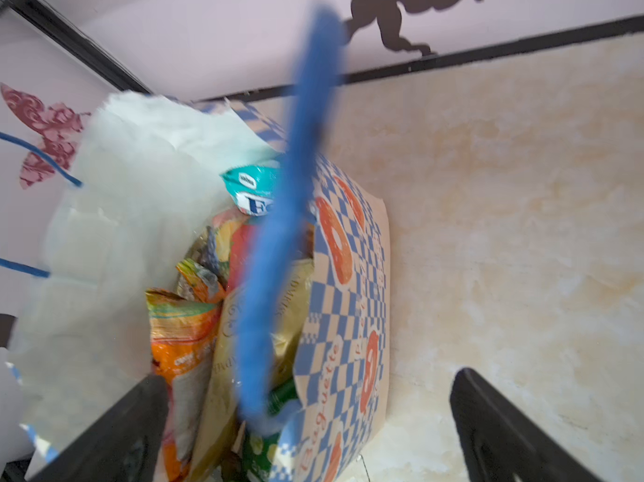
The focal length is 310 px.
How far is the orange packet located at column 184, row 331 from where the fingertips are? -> 19.1cm
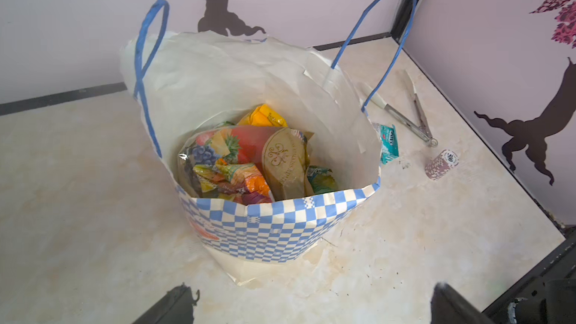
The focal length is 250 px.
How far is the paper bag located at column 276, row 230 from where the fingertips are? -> 16.9cm
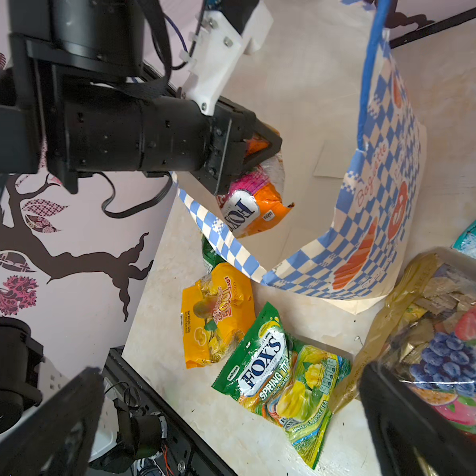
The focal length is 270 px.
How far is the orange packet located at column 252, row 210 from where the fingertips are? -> 19.5cm
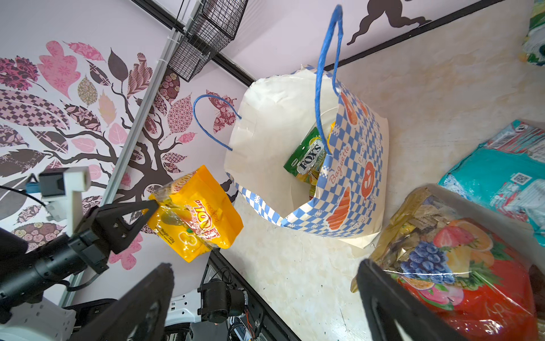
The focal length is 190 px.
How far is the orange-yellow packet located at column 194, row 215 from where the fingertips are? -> 24.9cm
